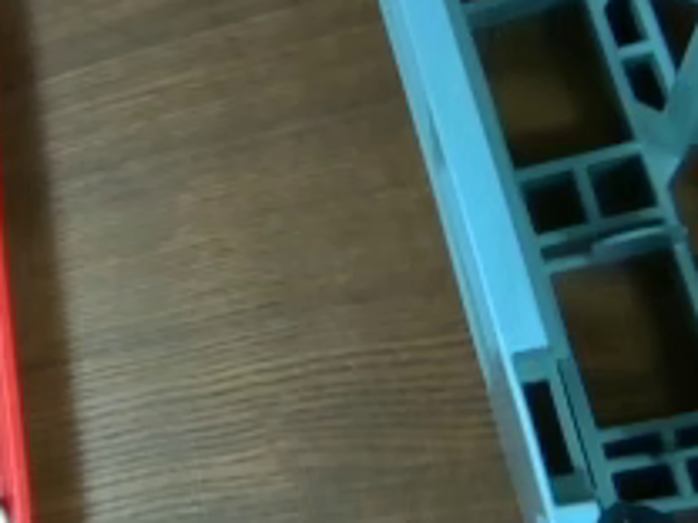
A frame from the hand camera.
Operator: Depth of the surface at <652, 253> from the viewer?
Robot: roughly 31.9 cm
Operator: Estimate the true distance between the surface at <132, 229> and the surface at <11, 491>.
Robot: roughly 9.1 cm
Operator: How far off is the surface at <347, 323> from whoever took this picture?
Robot: roughly 33.7 cm
